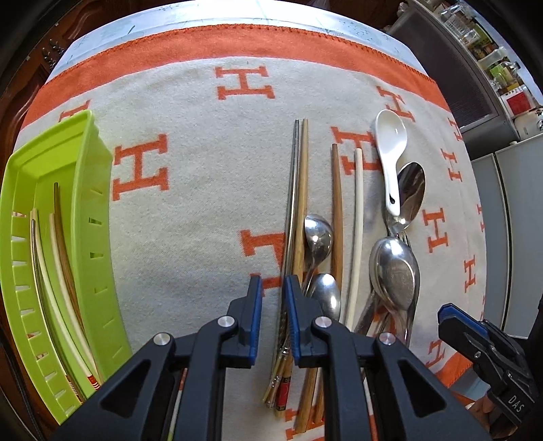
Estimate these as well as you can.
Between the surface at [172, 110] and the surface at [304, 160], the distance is eleven centimetres.
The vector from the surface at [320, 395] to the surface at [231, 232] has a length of fifteen centimetres.
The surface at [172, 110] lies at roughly thirteen centimetres from the camera.
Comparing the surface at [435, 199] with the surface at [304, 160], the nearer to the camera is the surface at [304, 160].
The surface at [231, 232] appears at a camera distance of thirteen centimetres.
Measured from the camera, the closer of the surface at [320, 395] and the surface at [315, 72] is the surface at [320, 395].
